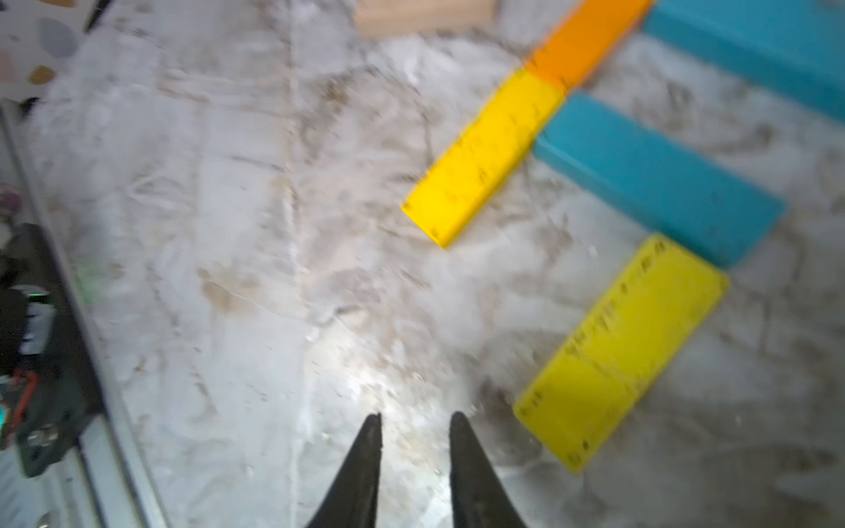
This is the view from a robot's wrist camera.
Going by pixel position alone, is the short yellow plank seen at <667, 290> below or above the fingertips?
In the camera image, the short yellow plank seen at <667, 290> is above the fingertips.
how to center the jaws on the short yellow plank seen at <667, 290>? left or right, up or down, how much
Shift it 3.8 in to the right and 1.1 in up.
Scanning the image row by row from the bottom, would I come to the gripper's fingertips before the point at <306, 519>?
No.
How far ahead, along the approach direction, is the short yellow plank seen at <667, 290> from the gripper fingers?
Approx. 1.4 in.
